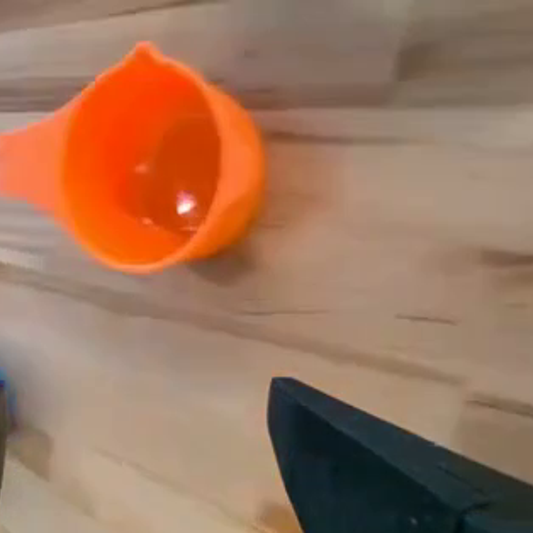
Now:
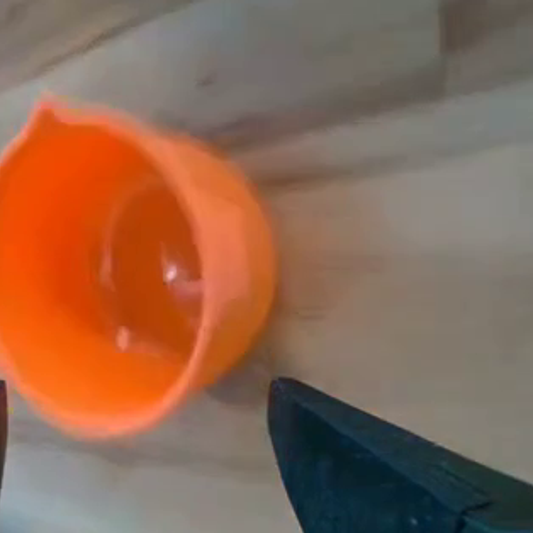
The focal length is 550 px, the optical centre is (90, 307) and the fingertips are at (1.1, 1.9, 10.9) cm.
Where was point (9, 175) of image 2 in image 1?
[102, 88]
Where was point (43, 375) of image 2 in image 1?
[94, 229]
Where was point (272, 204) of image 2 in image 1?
[268, 149]
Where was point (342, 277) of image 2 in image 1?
[301, 205]
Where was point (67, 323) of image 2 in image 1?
[112, 200]
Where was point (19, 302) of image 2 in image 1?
[85, 178]
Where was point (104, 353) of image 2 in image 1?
[130, 226]
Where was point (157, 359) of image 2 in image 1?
[164, 238]
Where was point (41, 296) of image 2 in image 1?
[100, 179]
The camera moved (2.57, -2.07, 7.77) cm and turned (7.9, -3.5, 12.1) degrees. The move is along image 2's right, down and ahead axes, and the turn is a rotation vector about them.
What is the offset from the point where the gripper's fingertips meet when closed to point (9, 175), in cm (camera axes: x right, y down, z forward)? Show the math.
Match in image 1: (102, 88)
Lens distortion: small
Without the rotation = (102, 88) rotated by (-7.9, 3.5, -12.1) degrees = (98, 170)
Shift in x = 98 − 9 = 89 px
Pixels from centre = 98 − 90 = 8 px
Depth = (focal length × move right − pixels from centre × move ahead) ÷ shift = (550 × 2.57 − 8 × 7.77) ÷ 89 = (1413.5 − 62.16) ÷ 89 = 1351.34 ÷ 89 = 15.2 cm
Right of the camera = (x − centre x) × depth ÷ focal length = (9 − 90) × 15.2 ÷ 550 = -2.2 cm
Down from the camera = (y − centre y) × depth ÷ focal length = (175 − 307) × 15.2 ÷ 550 = -3.6 cm
From the fingertips = (right, down, depth) − fingertips = (-2.2, -3.6, 15.2) − (1.1, 1.9, 10.9) = (-3.3, -5.5, 4.3) cm
Between the fingers? no
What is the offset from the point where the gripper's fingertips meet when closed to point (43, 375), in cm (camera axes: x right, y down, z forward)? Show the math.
Match in image 1: (94, 229)
Lens distortion: small
Without the rotation = (94, 229) rotated by (-7.9, 3.5, -12.1) degrees = (119, 302)
Shift in x = 119 − 43 = 76 px
Pixels from centre = 119 − 90 = 29 px
Depth = (focal length × move right − pixels from centre × move ahead) ÷ shift = (550 × 2.57 − 29 × 7.77) ÷ 76 = (1413.5 − 225.33) ÷ 76 = 1188.17 ÷ 76 = 15.6 cm
Right of the camera = (x − centre x) × depth ÷ focal length = (43 − 90) × 15.6 ÷ 550 = -1.3 cm
Down from the camera = (y − centre y) × depth ÷ focal length = (375 − 307) × 15.6 ÷ 550 = 1.9 cm
From the fingertips = (right, down, depth) − fingertips = (-1.3, 1.9, 15.6) − (1.1, 1.9, 10.9) = (-2.4, 0.0, 4.7) cm
Between the fingers? no
